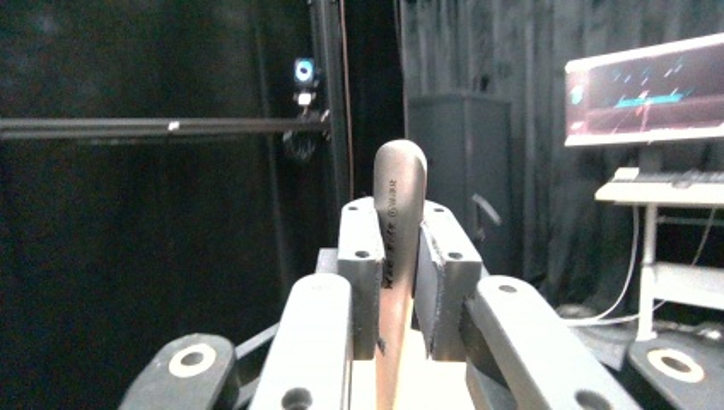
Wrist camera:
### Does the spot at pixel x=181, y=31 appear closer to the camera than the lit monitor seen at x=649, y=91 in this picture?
Yes.

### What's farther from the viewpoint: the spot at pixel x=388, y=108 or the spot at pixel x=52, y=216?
spot at pixel x=388, y=108

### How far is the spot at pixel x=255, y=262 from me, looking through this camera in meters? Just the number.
1.44

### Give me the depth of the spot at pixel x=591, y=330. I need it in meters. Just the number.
1.70

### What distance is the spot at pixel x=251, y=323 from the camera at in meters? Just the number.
1.44

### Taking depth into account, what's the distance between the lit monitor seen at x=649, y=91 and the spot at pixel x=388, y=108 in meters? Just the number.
1.01

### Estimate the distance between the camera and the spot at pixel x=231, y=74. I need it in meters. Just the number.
1.35

